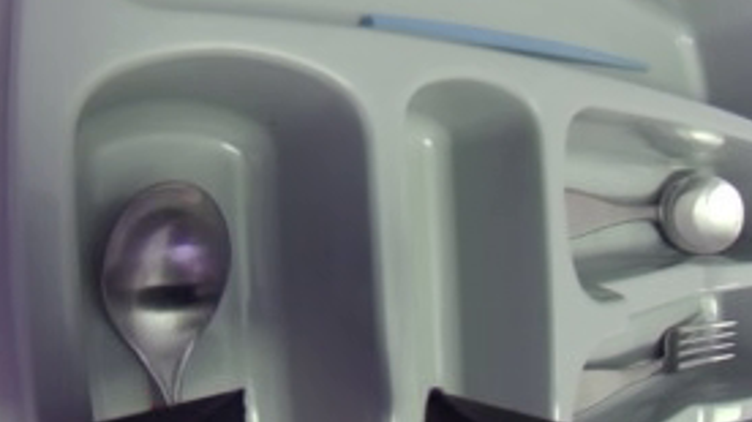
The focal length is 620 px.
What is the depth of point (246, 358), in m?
0.15
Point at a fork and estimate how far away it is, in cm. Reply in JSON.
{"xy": [698, 344], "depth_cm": 28.1}
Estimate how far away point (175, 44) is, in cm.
10.5
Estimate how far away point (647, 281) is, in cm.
22.0
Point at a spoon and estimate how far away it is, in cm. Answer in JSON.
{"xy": [164, 257], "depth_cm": 12.7}
